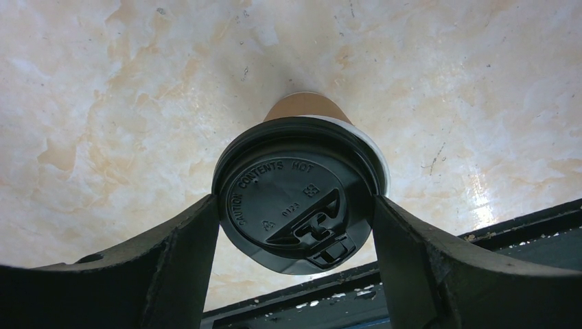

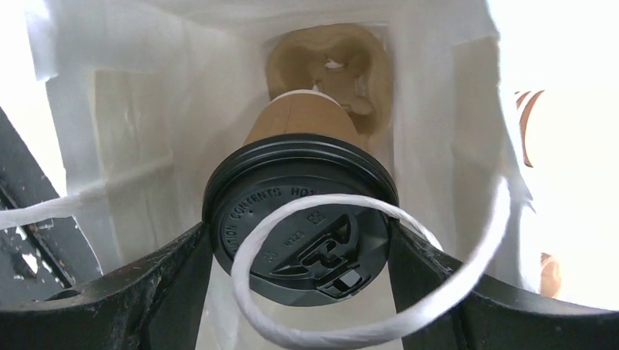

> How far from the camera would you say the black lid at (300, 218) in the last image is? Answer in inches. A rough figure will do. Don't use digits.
Five inches
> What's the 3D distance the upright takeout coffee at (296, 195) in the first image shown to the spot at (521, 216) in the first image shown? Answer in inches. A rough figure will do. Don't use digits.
Ten inches
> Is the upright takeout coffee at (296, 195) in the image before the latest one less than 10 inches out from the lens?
Yes
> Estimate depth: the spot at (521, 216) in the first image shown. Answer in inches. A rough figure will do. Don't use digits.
Eleven inches
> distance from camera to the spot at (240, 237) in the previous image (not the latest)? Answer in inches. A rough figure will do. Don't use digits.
Six inches
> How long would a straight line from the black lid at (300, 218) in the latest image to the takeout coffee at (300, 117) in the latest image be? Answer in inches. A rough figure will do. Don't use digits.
Two inches
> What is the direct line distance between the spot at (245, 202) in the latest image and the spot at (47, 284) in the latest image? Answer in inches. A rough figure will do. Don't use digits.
Ten inches
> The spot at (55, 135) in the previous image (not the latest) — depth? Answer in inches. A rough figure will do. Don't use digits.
Ten inches
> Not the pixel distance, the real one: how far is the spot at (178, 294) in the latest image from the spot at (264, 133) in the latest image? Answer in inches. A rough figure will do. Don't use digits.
Three inches
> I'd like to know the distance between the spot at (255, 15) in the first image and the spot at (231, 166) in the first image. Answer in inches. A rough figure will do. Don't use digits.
Five inches
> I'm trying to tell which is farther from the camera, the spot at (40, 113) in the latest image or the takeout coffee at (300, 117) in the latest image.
The spot at (40, 113) in the latest image
